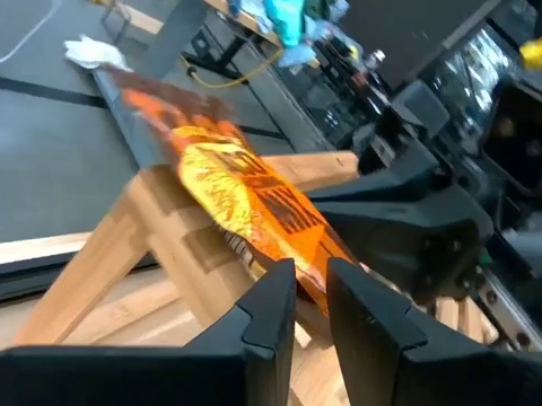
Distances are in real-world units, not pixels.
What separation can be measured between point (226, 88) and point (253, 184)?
297.7 cm

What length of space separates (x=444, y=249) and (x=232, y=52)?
3.228 m

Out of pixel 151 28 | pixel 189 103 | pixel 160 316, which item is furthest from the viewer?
pixel 151 28

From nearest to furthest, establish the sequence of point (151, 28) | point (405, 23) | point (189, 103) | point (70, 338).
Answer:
point (189, 103) → point (70, 338) → point (151, 28) → point (405, 23)

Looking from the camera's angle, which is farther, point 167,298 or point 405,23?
point 405,23

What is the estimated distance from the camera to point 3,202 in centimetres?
108.1

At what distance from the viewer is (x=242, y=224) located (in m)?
0.125

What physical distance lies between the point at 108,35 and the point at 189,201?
94.40 inches

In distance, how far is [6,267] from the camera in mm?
219

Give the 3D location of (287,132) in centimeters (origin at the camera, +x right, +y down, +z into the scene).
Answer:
(14.4, -62.6, 325.7)

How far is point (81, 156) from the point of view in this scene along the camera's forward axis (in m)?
1.407

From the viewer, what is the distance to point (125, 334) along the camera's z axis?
0.269 metres

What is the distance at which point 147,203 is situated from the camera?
139 millimetres

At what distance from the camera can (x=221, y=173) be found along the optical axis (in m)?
0.130

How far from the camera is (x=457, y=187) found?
18.1cm

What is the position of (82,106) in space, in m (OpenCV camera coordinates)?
(-0.823, -0.423, 1.593)

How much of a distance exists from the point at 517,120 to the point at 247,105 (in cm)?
301.6

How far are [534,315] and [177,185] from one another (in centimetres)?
15.6

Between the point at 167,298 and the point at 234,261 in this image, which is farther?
the point at 167,298

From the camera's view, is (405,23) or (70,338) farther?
(405,23)

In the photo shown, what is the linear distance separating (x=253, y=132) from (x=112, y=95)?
4.174 feet

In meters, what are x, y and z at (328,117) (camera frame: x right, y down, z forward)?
(0.557, -0.833, 3.589)

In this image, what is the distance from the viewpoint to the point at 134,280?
301 mm
